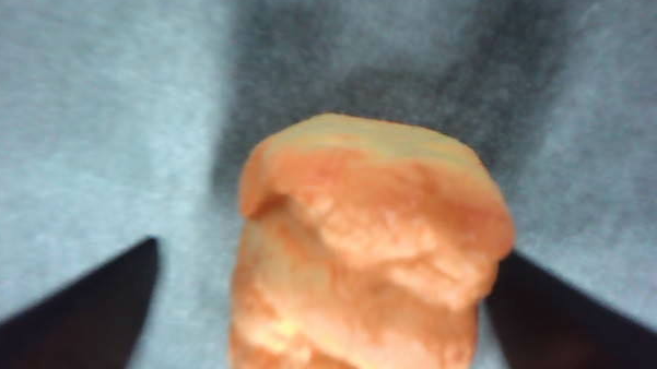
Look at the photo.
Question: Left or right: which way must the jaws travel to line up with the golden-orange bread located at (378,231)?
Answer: right

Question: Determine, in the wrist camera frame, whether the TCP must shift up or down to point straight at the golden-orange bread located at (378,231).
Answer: up

